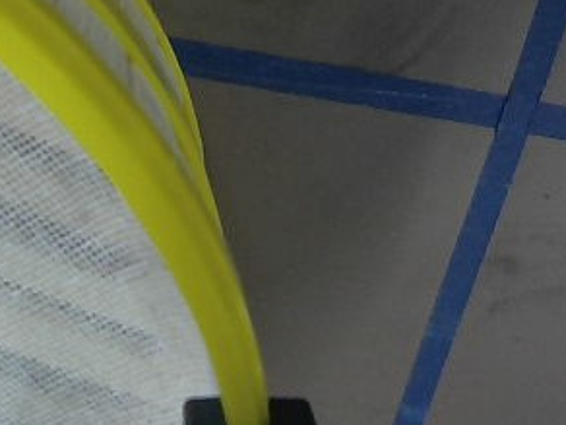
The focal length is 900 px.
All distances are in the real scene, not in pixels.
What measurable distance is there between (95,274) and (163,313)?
14 millimetres

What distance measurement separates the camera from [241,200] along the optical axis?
0.263 meters

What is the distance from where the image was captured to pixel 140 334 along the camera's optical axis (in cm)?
16.7

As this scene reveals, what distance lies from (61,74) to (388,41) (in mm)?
149

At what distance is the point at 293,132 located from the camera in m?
0.256

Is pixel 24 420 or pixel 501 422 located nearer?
pixel 24 420

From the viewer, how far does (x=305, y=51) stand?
24.6 centimetres

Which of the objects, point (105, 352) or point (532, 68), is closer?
point (105, 352)

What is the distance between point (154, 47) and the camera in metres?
0.175

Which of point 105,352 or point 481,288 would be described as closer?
point 105,352

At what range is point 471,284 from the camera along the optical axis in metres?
0.289

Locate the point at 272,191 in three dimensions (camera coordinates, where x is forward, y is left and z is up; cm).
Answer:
(26.3, 0.3, 0.6)

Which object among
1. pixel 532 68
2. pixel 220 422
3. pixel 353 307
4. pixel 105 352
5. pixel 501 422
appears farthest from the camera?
pixel 501 422

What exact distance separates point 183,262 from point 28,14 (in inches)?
1.62

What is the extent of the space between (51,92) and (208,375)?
0.072 m

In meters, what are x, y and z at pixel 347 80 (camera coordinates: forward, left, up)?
(0.252, -0.018, 0.037)

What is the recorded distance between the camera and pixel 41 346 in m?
0.169

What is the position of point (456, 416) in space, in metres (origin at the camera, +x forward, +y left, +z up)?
(0.311, -0.056, -0.066)

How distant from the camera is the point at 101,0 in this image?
0.146m

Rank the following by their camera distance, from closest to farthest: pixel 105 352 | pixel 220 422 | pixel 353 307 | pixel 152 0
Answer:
1. pixel 220 422
2. pixel 105 352
3. pixel 152 0
4. pixel 353 307

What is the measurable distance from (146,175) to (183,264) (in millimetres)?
15

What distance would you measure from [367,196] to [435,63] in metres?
0.044

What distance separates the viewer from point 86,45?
118 millimetres
